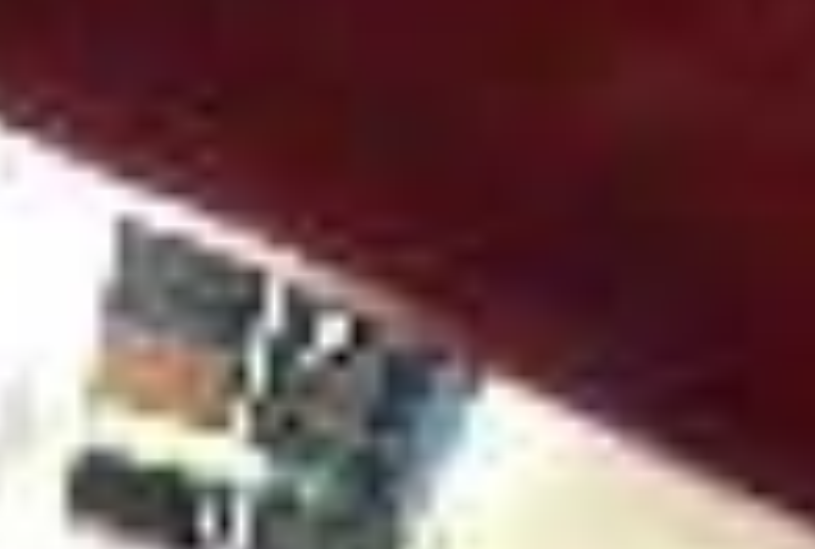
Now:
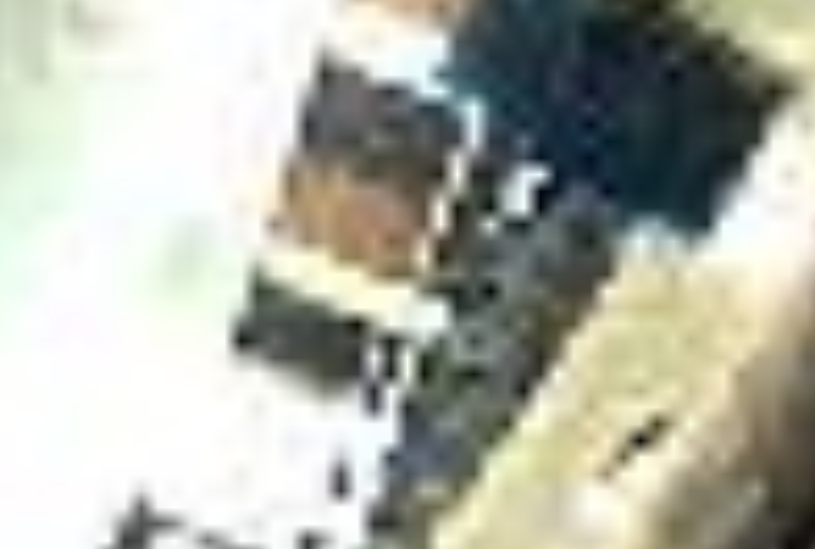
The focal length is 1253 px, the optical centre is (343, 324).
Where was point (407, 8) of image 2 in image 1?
hidden
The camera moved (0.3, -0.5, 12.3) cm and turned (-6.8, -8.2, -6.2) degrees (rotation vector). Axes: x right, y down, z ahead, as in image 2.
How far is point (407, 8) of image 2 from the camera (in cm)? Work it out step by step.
Same point in image 1: hidden, so can't triangulate
Estimated depth: about 649.7 cm
